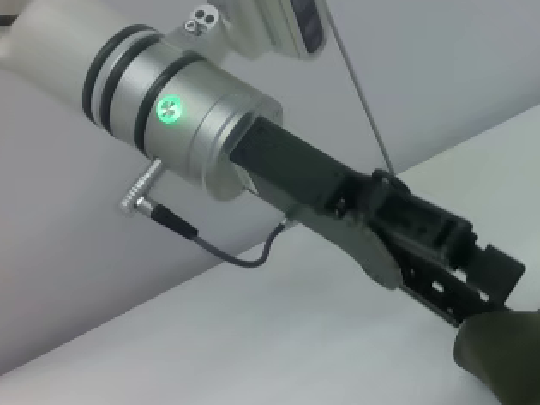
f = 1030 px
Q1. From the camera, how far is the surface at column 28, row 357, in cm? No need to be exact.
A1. About 82 cm.

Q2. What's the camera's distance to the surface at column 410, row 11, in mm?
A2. Its depth is about 844 mm.

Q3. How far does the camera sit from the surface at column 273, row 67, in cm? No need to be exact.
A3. The camera is 83 cm from the surface at column 273, row 67.

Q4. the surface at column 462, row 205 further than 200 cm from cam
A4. No.

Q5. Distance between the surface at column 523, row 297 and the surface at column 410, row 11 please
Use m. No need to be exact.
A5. approx 0.36 m

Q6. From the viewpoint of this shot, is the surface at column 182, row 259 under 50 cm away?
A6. No.

